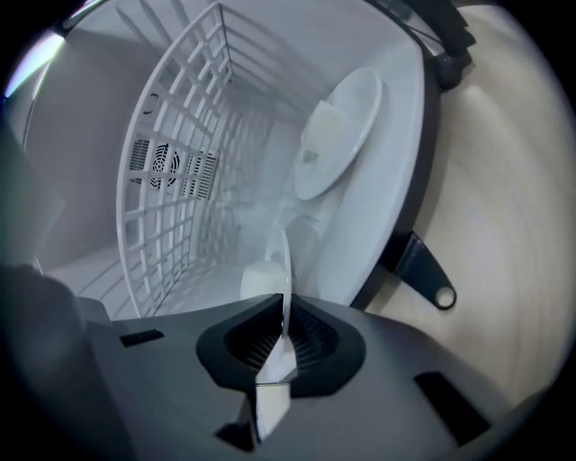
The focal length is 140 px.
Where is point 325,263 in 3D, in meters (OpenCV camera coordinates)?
(0.029, 0.027, 0.101)

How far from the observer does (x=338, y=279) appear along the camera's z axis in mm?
86

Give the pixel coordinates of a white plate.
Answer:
(285, 257)

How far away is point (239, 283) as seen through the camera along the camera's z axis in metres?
0.255

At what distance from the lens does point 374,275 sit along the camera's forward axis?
0.075 metres

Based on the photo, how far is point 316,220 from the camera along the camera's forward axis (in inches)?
5.00

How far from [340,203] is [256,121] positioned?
0.737 ft

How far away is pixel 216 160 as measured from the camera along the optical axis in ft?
0.703

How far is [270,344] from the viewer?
0.088 m

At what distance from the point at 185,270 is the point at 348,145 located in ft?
1.025

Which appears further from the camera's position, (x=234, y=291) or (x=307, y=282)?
(x=234, y=291)

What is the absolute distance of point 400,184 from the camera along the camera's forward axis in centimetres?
6.1

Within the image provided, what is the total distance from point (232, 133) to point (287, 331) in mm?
295

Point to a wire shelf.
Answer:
(181,162)

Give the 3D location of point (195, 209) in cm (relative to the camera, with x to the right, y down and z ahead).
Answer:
(-17.7, -3.8, 23.1)

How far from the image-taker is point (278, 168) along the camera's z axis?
23.9 centimetres

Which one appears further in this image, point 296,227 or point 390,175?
point 296,227
